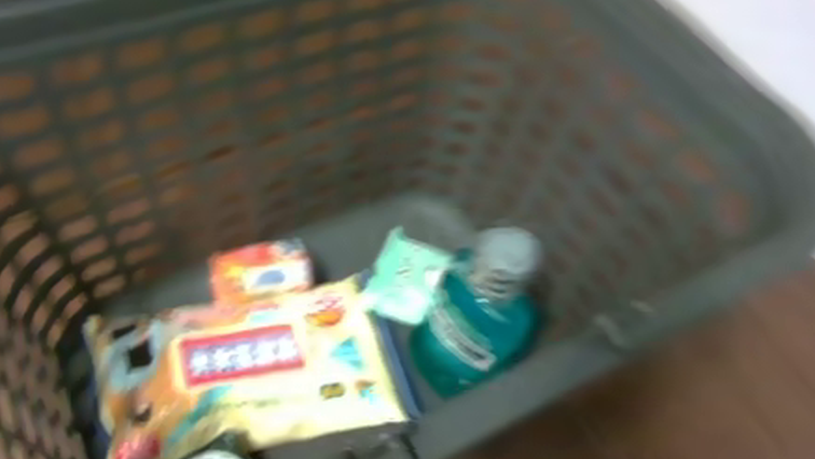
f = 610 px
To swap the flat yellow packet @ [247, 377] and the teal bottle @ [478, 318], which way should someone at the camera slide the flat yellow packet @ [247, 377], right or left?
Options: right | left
right
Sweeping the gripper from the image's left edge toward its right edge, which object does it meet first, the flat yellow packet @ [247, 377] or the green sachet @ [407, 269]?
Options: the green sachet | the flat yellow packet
the flat yellow packet
